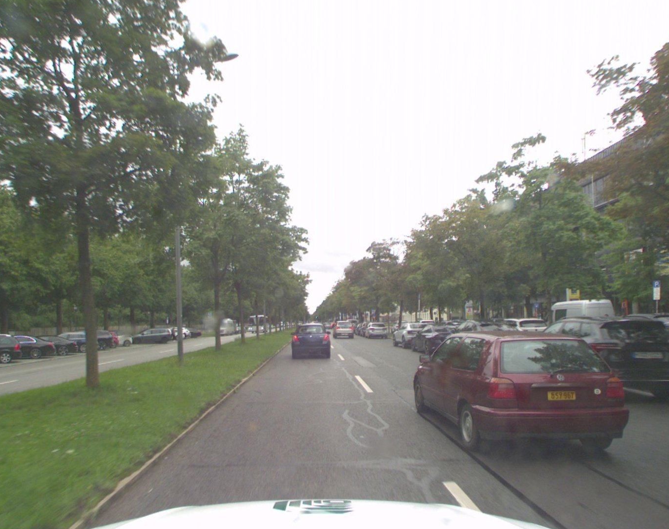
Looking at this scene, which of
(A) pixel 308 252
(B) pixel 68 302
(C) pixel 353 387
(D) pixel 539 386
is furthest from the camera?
(B) pixel 68 302

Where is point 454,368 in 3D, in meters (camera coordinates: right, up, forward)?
(1.54, -1.36, 6.19)

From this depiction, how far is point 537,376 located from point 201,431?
4.44 metres

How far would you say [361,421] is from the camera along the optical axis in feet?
23.5

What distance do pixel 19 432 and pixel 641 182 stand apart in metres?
12.6

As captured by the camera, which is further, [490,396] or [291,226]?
[291,226]

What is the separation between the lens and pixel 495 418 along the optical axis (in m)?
4.76

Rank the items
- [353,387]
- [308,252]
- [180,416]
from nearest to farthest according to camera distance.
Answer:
[180,416] < [353,387] < [308,252]

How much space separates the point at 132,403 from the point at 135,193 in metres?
3.52

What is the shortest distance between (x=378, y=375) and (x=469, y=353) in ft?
25.1

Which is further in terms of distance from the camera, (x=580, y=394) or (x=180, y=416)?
(x=180, y=416)

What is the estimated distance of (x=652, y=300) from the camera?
3436 centimetres

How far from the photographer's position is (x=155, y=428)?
19.0ft

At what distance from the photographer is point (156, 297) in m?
54.9

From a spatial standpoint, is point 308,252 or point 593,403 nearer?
point 593,403

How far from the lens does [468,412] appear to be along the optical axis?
17.9 ft

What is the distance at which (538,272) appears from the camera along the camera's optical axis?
17.0m

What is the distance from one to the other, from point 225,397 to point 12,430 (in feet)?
13.2

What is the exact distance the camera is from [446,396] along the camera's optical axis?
6283mm

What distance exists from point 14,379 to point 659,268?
40.4m

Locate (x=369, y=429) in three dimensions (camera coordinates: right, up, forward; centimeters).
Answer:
(47, -232, 660)

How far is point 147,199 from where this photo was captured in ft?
24.2

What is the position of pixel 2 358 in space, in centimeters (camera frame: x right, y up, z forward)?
(-1801, -504, 2434)
